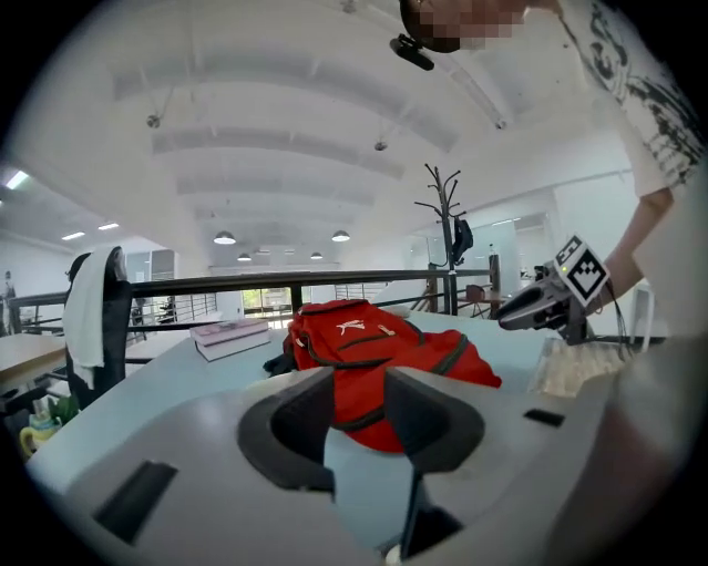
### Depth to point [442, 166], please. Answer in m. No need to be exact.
Roughly 2.9 metres.

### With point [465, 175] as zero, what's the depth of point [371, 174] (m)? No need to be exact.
Point [371, 174] sits 1.2 metres further back.

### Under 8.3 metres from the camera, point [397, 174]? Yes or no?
Yes

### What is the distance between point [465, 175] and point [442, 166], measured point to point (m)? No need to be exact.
roughly 0.6 metres

